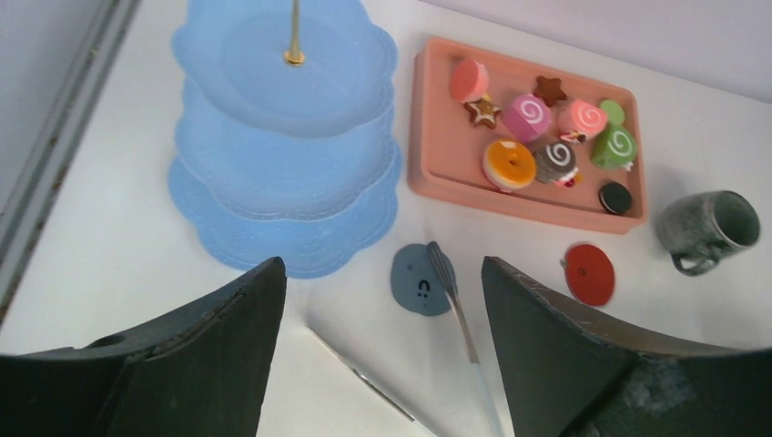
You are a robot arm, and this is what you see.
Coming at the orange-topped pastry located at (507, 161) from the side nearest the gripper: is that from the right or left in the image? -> Left
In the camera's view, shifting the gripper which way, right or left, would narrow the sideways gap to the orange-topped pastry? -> Right
